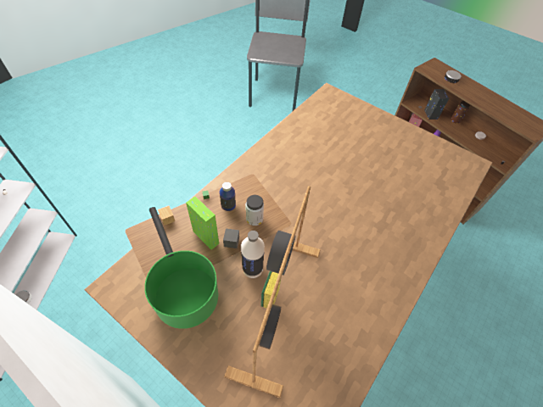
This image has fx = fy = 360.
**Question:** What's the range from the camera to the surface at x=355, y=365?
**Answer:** 1.01 metres

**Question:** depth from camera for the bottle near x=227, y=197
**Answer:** 1.23 metres

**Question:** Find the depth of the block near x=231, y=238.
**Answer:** 1.18 metres

